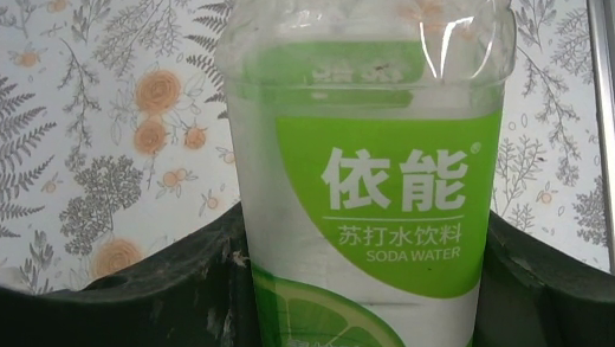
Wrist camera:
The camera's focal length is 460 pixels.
Find the true width of the green label at [395, 191].
A. 0.02 m
B. 0.06 m
C. 0.04 m
C. 0.04 m
